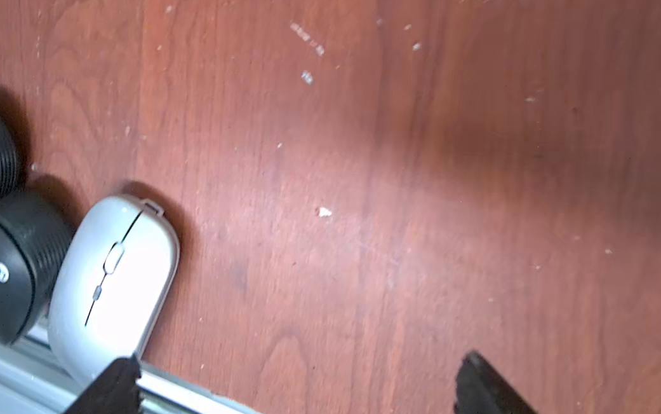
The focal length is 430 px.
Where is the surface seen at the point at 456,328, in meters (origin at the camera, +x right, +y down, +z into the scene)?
(0.051, 0.045, 0.187)

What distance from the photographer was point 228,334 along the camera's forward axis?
220 millimetres

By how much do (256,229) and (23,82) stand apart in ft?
0.496

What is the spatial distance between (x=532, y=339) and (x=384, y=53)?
0.119m

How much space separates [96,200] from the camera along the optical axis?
222mm

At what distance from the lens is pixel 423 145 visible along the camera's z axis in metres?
0.170

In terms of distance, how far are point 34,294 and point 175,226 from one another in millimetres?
84

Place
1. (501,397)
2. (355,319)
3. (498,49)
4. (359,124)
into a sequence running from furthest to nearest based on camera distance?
(355,319) → (359,124) → (498,49) → (501,397)

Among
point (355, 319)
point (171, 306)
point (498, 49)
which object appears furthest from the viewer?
point (171, 306)

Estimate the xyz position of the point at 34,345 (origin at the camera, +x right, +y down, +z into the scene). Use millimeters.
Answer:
(-180, 77, 262)

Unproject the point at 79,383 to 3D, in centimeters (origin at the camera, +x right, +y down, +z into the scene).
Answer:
(-13.5, 8.7, 23.6)

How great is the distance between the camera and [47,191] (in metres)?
0.230

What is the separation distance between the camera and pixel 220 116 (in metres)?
0.190

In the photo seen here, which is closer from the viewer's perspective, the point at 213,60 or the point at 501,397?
the point at 501,397

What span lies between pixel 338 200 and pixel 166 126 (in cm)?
9.0

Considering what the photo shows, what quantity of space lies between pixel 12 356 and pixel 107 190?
135 mm

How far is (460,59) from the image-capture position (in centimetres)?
15.9

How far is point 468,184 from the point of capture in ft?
0.559

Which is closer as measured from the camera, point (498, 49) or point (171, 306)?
point (498, 49)

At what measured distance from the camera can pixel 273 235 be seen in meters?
0.198

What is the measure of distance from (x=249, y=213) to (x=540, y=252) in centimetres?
12.1

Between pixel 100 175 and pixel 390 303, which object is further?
pixel 100 175

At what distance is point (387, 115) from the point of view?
17.1 cm
